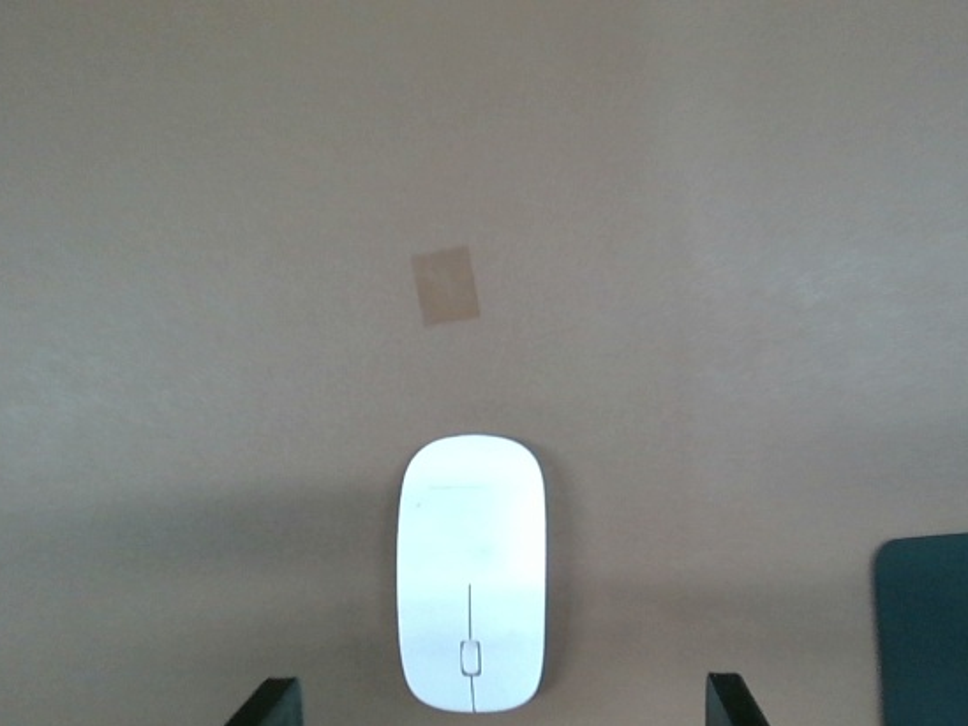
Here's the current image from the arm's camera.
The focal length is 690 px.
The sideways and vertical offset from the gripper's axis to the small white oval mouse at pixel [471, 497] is 2.1 cm left and 2.7 cm up.
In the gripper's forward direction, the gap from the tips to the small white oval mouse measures 10.6 cm.
